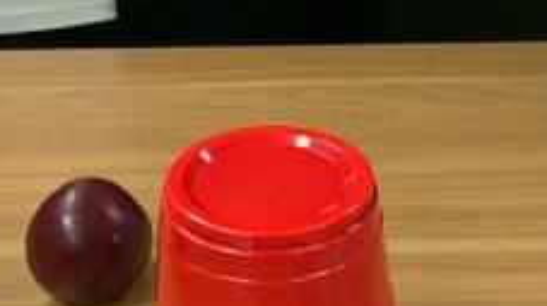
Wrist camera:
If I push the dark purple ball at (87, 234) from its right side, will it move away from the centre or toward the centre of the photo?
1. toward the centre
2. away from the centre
2
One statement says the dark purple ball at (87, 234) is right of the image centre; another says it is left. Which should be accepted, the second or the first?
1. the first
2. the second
2
